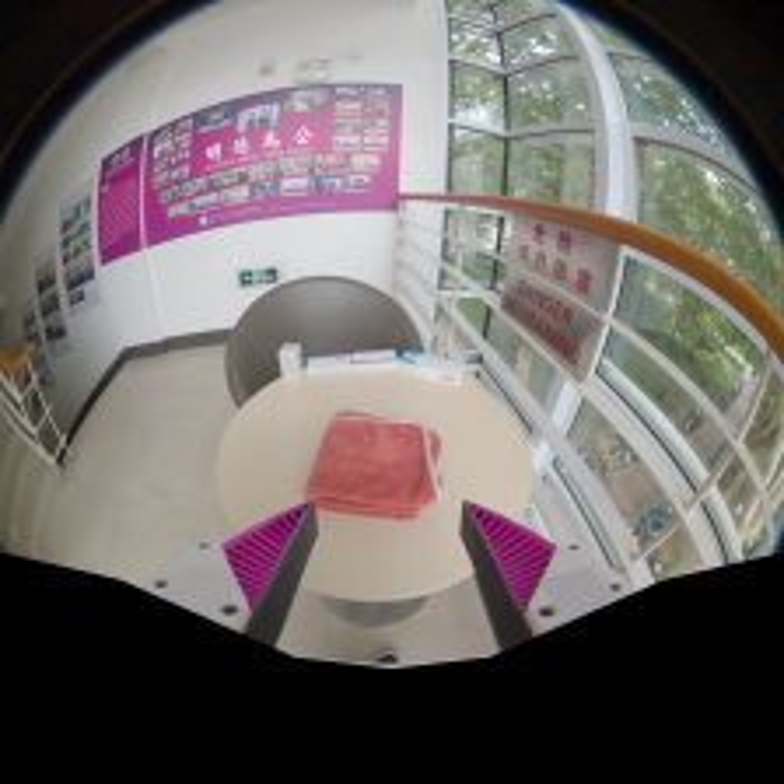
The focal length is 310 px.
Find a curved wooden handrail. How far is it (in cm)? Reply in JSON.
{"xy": [607, 225], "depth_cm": 38.3}
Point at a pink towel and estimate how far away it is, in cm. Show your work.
Pixel: (365, 463)
Edges: (319, 456), (443, 480)
Size in pixels = √((443 - 319)² + (480 - 456)²) = 126 px
Actual size ≈ 19.0 cm
Distance from the camera = focal length × actual size / size in pixels = 310 × 19.0 / 126 = 46.7 cm
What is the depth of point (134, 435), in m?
1.481
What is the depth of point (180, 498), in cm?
118.8
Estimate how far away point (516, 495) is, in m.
0.458
